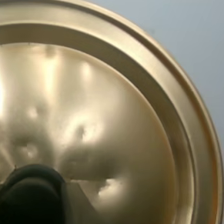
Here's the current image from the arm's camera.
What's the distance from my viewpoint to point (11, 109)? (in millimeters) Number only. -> 156
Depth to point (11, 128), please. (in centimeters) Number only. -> 15.4
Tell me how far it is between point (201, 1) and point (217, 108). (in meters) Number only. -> 0.160
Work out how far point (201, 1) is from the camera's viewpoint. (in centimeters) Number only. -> 44.7
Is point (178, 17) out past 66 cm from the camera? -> no
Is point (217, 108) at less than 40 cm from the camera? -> no
